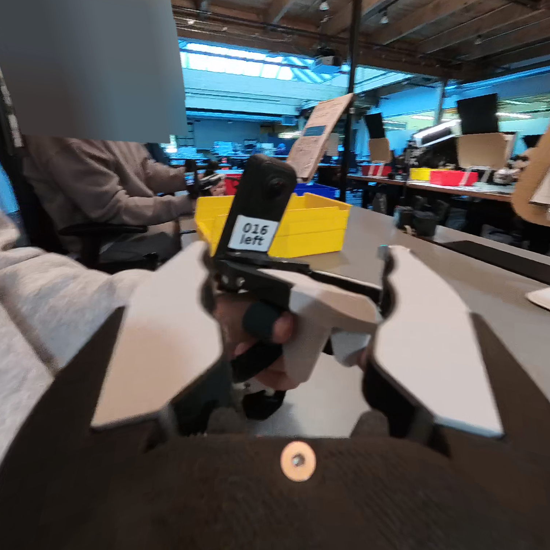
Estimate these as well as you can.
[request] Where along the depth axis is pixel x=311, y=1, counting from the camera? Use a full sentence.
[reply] Relative to the camera, pixel x=311, y=1 sits at a depth of 457.9 cm.
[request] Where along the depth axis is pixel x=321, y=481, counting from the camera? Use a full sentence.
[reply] Relative to the camera, pixel x=321, y=481 sits at a depth of 5.0 cm.
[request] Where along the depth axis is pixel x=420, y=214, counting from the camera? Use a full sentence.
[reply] Relative to the camera, pixel x=420, y=214 sits at a depth of 77.5 cm.
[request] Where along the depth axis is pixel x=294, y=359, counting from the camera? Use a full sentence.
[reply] Relative to the camera, pixel x=294, y=359 sits at a depth of 17.4 cm.
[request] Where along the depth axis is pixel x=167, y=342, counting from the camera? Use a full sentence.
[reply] Relative to the camera, pixel x=167, y=342 sits at a depth of 8.1 cm.
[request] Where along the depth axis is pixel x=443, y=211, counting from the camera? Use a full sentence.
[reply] Relative to the camera, pixel x=443, y=211 sits at a depth of 75.8 cm.
